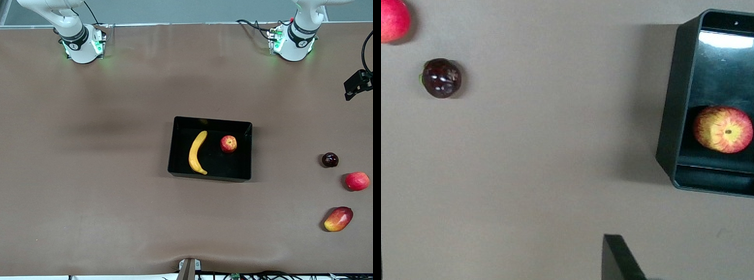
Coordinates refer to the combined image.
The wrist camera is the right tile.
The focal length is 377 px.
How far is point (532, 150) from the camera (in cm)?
61.9
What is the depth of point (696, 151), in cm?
60.4
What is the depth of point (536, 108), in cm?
60.9
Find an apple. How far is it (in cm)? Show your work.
Pixel: (722, 130)
Edge pixels: (723, 106), (723, 152)
Span in pixels = 152 - 106 = 46 px
True span ≈ 6.7 cm
Distance from the camera = focal length * true span / span in pixels = 377 * 6.7 / 46 = 54.9 cm
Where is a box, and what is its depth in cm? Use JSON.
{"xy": [671, 117], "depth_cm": 55.1}
